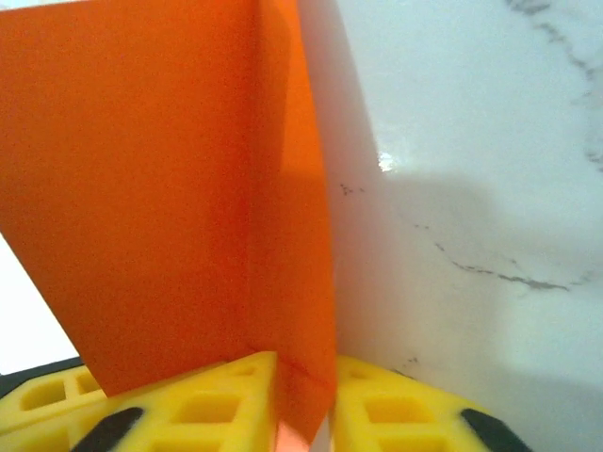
Q1. Compute the depth of point (x=126, y=95) in camera coordinates.
A) 2 centimetres B) 4 centimetres C) 8 centimetres
A1. C) 8 centimetres

Q2. What's the z-distance of point (x=428, y=305) from the camera?
A) 18 centimetres B) 8 centimetres C) 12 centimetres D) 27 centimetres
A2. B) 8 centimetres

Q3. Along the viewing direction, how far away is point (x=455, y=14)?
A) 7 centimetres B) 28 centimetres C) 57 centimetres D) 14 centimetres
A3. A) 7 centimetres

Q4. Which one's nearer, point (x=36, y=298) or point (x=460, y=251)?
A) point (x=36, y=298) B) point (x=460, y=251)
A4. B) point (x=460, y=251)

Q5. how far away is point (x=460, y=251) from point (x=455, y=14)
A) 7 centimetres B) 12 centimetres C) 4 centimetres D) 3 centimetres
A5. C) 4 centimetres

Q6. Tell me the distance from the camera to point (x=437, y=381).
A) 5 centimetres B) 12 centimetres C) 8 centimetres D) 17 centimetres
A6. C) 8 centimetres

Q7. What depth does the camera see point (x=373, y=113) at?
A) 16 centimetres B) 8 centimetres
A7. B) 8 centimetres

